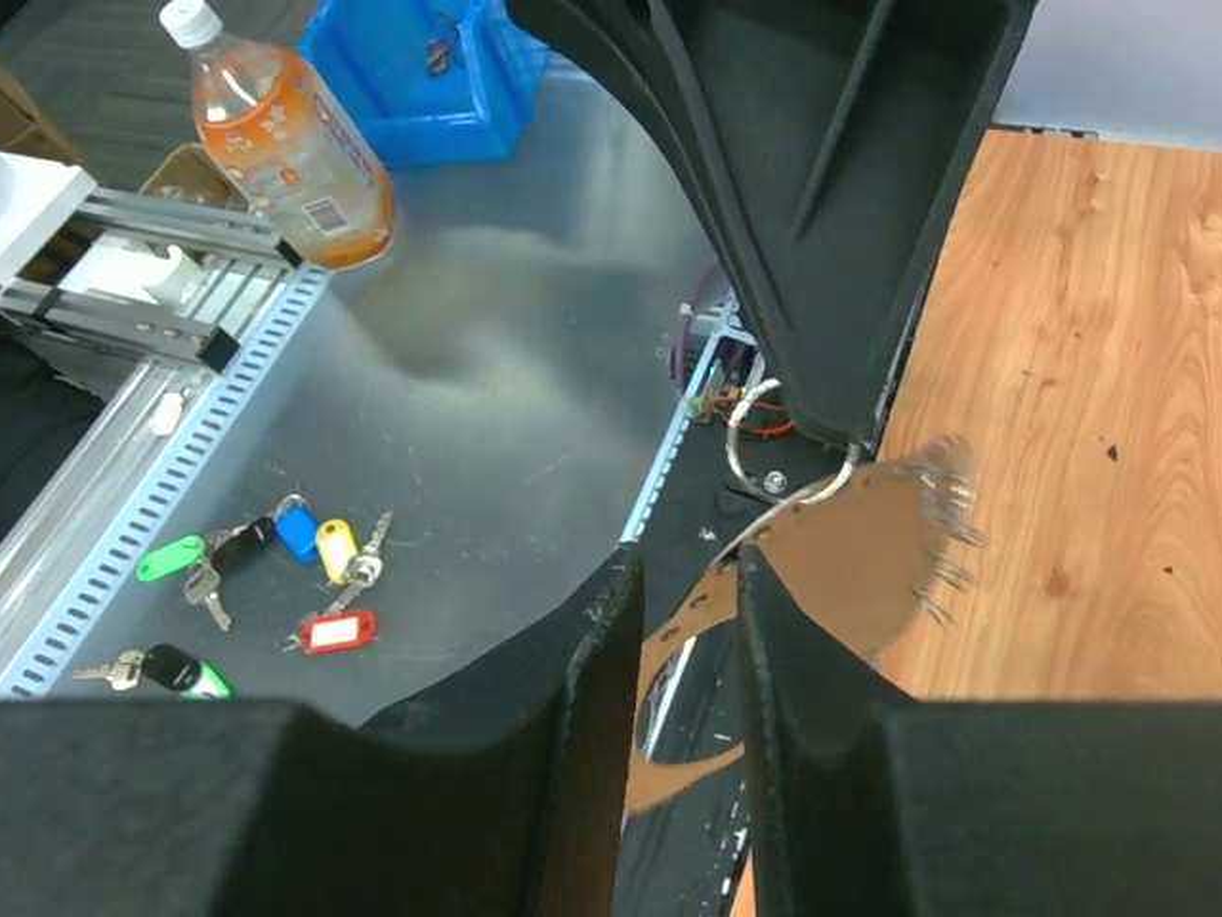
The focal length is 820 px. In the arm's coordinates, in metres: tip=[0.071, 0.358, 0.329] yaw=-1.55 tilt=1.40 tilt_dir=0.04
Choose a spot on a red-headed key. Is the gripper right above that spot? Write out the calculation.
Red-headed key: pixel (338, 631)
Where the gripper would land: (800, 803)
Gap right in the picture ~ -0.281 m
Gap up in the picture ~ 0.105 m
Picture right, in the arm's axes = (cos(yaw), sin(yaw)) = (cos(-1.55), sin(-1.55)) = (0.021, -1.000)
Picture up, in the arm's axes = (-sin(yaw), cos(yaw)) = (1.000, 0.021)
Move = gap right * picture right + gap up * picture up = -0.281 * (0.021, -1.000) + 0.105 * (1.000, 0.021) = (0.099, 0.283) m
Target = tip + move = (0.071, 0.358) + (0.099, 0.283) = (0.170, 0.641) m
Distance to move = sqrt(0.099**2 + 0.283**2) = 0.300 m
Lined up (within 0.02 m)? 0.300 >= 0.02, so no
